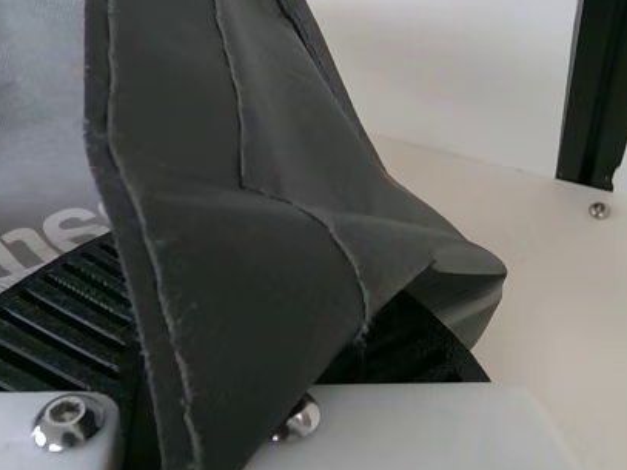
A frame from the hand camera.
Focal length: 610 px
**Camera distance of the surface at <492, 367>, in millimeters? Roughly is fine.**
~425 mm

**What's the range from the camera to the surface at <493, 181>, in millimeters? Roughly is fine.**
~495 mm

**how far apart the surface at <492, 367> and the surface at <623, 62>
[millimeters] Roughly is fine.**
~208 mm

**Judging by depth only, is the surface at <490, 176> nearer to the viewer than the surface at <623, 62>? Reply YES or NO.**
NO

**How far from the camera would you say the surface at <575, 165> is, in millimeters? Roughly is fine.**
~461 mm

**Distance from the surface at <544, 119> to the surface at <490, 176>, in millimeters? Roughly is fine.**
~74 mm

